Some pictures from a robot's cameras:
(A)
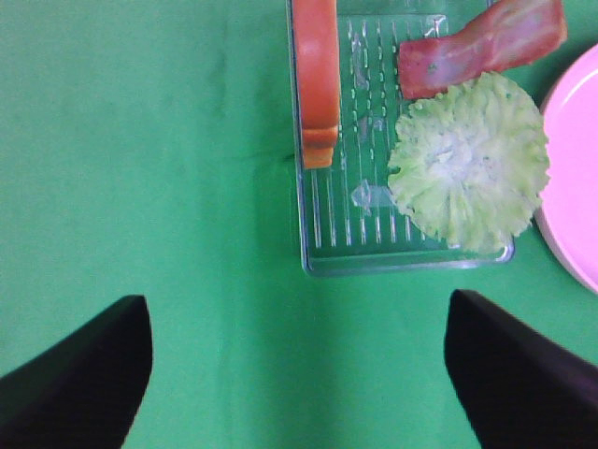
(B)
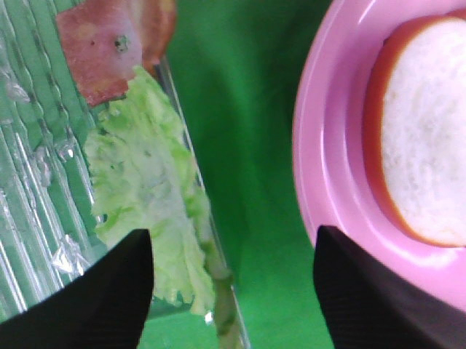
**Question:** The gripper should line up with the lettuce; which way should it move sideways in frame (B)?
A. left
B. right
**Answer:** A

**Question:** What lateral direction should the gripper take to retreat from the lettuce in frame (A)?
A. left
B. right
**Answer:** A

